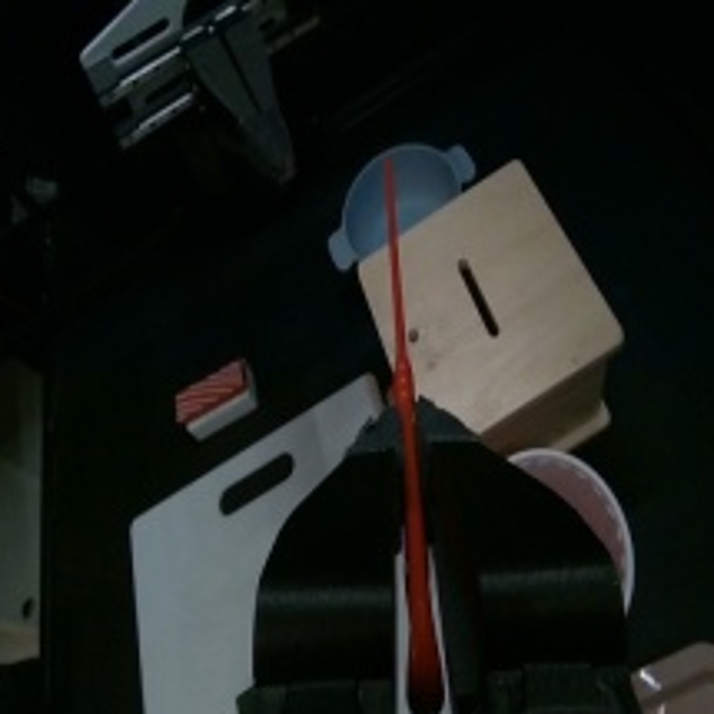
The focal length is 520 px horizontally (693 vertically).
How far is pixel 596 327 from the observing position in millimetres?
332

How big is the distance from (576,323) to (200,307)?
40.2 cm

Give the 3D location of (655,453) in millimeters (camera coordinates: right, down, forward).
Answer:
(234, 56, 391)

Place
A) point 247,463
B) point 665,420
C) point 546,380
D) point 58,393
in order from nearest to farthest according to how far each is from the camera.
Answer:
point 546,380, point 665,420, point 247,463, point 58,393

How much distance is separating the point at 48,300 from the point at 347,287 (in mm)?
371

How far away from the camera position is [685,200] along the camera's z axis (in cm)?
47.5

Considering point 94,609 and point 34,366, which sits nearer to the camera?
point 94,609

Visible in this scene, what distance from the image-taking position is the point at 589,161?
52.3 centimetres

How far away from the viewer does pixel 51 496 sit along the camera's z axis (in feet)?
1.737

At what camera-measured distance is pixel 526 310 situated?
13.72 inches

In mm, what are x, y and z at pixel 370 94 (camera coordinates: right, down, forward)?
(17, -242, 645)

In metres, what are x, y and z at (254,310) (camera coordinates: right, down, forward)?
(-0.109, -0.037, 0.560)

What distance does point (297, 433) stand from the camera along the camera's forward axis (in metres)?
0.484

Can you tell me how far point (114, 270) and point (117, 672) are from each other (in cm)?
35.2

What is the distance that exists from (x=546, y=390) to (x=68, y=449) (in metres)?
0.480

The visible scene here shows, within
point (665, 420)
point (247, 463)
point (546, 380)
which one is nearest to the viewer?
point (546, 380)

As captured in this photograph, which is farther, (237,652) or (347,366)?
(347,366)

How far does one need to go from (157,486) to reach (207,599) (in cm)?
10.7

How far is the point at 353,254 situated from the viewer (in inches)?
19.96

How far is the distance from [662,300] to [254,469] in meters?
0.381

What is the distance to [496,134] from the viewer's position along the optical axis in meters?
0.571

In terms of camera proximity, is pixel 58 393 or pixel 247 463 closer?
pixel 247 463

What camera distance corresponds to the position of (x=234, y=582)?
44.0 cm
